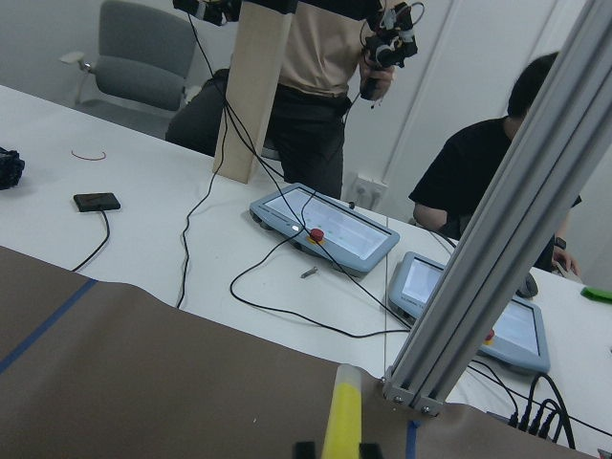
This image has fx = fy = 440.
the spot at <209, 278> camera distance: 30 inches
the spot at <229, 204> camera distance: 40 inches
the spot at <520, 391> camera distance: 30 inches
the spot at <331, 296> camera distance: 33 inches
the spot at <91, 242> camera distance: 30 inches
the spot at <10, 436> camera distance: 14 inches
